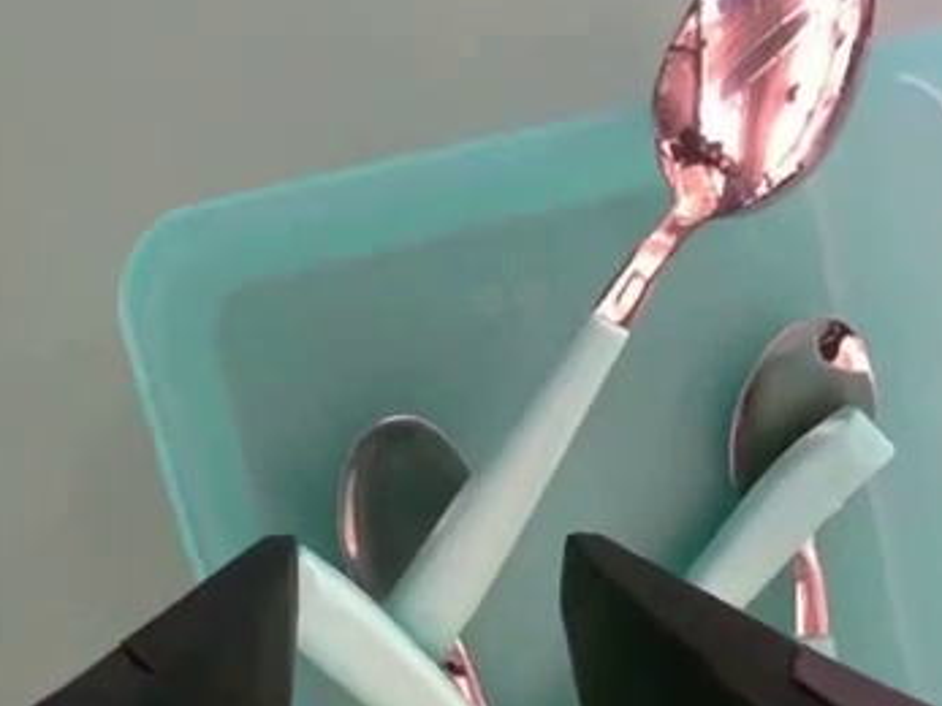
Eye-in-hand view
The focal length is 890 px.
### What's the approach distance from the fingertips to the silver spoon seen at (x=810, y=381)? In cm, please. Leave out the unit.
12.3

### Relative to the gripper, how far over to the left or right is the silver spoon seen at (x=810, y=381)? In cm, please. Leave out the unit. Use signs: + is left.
-10.3

